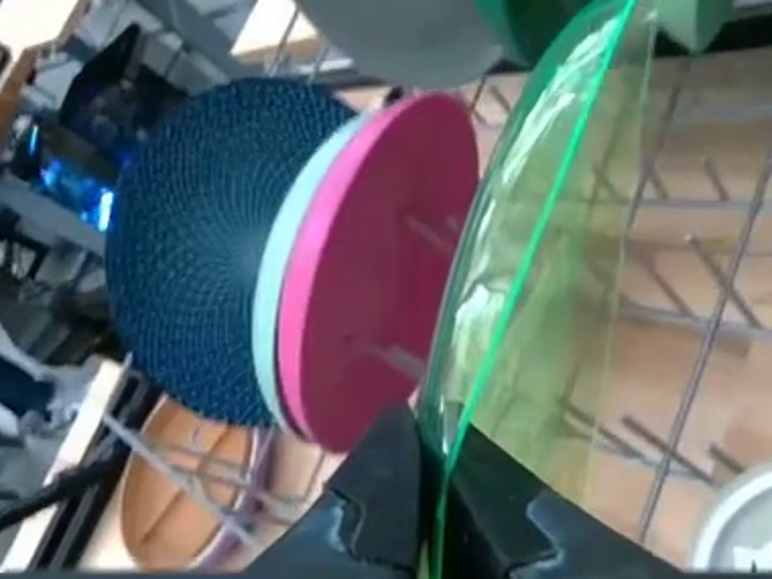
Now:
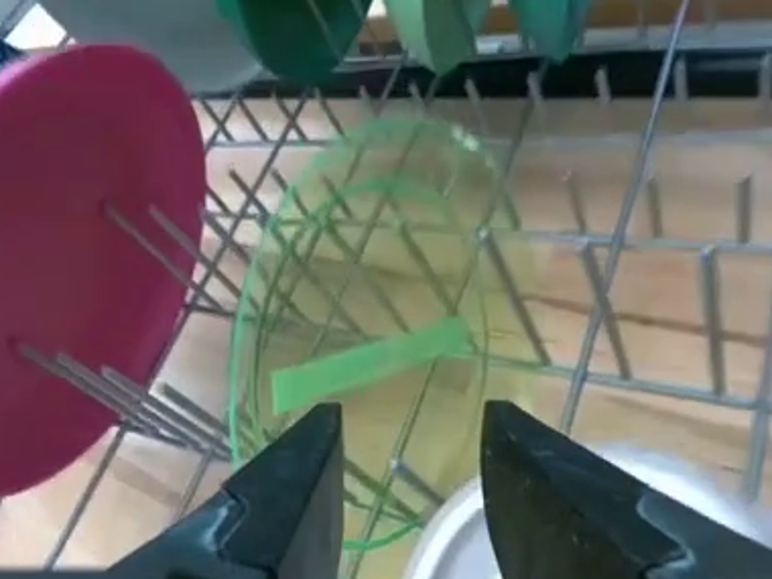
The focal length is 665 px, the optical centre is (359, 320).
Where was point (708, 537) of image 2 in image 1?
on the gripper
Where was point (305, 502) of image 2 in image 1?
on the gripper
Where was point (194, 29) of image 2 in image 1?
[451, 32]
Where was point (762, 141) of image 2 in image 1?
out of view
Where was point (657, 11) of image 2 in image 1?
out of view
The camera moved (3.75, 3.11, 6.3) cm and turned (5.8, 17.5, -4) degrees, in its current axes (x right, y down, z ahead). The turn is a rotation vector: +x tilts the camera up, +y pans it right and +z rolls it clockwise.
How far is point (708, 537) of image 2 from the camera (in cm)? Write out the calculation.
In image 1: it moves with the camera, so can't triangulate
Estimated depth ≈ 6.4 cm
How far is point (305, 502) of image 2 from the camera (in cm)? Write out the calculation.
In image 1: it moves with the camera, so can't triangulate
Estimated depth ≈ 7.1 cm
